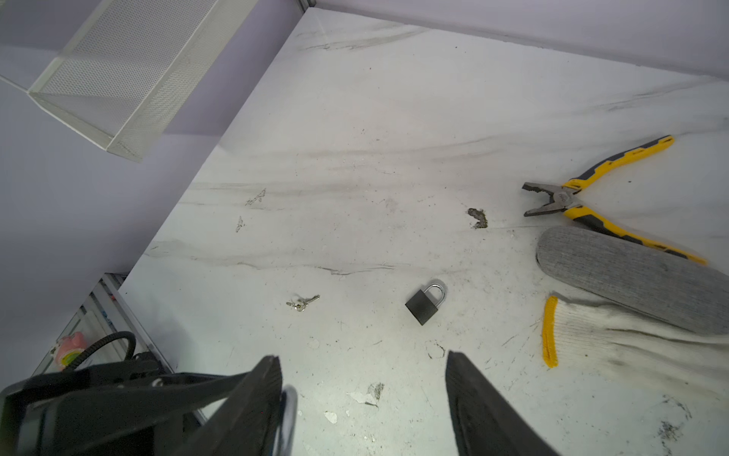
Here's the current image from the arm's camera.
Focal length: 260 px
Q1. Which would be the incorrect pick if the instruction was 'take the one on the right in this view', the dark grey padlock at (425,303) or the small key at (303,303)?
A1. The small key

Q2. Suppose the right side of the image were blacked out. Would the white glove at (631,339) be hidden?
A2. Yes

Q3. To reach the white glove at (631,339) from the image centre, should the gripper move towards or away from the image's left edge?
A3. Away from

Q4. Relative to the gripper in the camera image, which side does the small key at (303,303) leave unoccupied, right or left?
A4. Right

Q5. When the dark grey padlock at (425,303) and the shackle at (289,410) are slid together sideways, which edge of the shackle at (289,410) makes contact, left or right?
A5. Right

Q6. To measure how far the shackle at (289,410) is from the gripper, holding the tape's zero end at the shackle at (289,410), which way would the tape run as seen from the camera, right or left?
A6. Right

